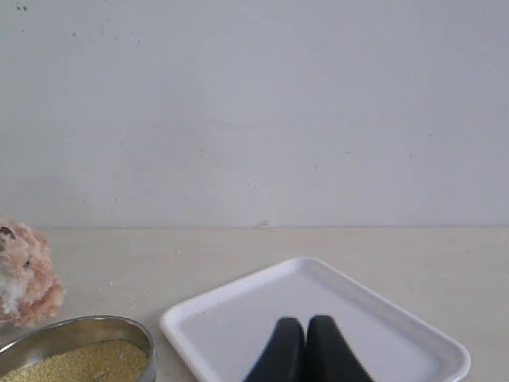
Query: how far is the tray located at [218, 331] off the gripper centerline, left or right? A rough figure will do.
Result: Left: 84 mm
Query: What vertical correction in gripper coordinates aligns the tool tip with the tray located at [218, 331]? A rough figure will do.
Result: Down: 213 mm
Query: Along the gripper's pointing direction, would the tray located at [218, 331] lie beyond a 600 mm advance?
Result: No
